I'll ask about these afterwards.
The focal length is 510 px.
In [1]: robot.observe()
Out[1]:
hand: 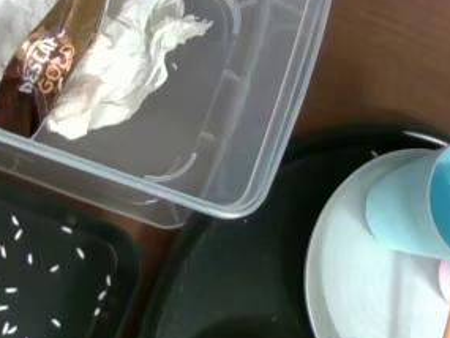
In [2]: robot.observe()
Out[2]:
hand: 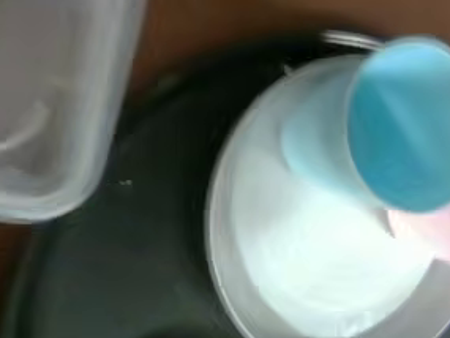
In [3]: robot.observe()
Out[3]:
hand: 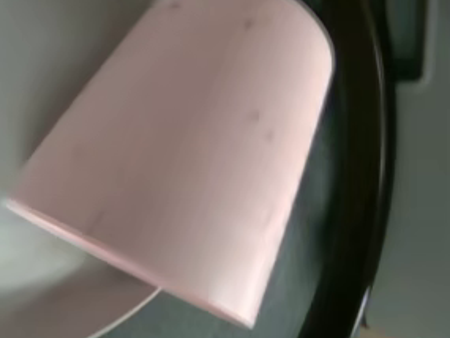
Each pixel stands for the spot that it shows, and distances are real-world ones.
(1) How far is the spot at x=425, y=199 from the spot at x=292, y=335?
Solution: approx 10.0 centimetres
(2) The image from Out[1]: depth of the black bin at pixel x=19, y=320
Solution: Somewhere near 30.4 centimetres.
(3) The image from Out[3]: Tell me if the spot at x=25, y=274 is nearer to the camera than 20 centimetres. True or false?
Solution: True
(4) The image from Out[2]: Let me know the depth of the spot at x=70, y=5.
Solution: Around 26.5 centimetres.
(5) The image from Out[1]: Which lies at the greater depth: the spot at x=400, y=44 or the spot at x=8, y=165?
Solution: The farther one is the spot at x=400, y=44.
